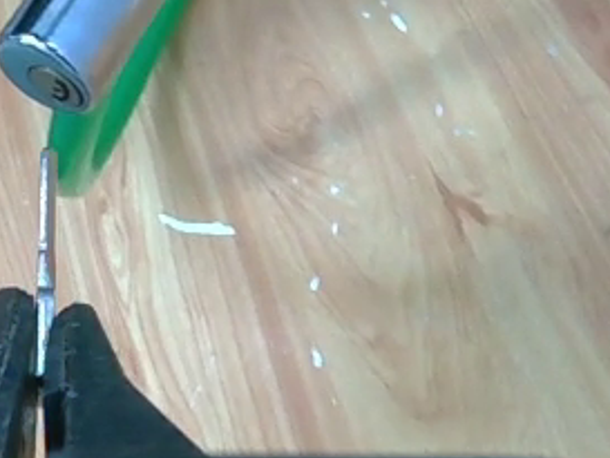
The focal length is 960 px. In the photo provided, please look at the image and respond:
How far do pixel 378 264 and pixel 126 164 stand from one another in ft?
0.380

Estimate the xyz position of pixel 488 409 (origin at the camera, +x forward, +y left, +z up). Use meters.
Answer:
(0.324, -0.055, -0.057)

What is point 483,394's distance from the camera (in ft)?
1.068

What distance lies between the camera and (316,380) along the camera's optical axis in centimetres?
34.5

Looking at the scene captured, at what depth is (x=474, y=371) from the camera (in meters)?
0.328

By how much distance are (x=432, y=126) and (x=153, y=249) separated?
11.6 cm

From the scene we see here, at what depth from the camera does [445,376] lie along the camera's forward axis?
1.084ft

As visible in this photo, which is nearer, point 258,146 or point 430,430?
point 430,430

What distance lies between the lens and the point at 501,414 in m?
0.322

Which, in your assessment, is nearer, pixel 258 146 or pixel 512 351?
pixel 512 351

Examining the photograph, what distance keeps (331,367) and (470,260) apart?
0.193 feet

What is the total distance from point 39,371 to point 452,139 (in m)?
0.255

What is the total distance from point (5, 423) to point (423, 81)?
283 mm

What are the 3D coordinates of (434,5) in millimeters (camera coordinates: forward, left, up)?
(363, -45, 81)

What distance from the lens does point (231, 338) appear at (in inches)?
14.19

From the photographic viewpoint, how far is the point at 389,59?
0.365m

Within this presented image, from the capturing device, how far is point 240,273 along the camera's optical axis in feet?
1.197

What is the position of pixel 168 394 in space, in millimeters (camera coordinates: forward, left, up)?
(364, 52, -63)

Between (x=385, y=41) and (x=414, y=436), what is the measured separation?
0.142 metres

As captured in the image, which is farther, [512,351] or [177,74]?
[177,74]

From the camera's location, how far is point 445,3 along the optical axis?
36.1 centimetres
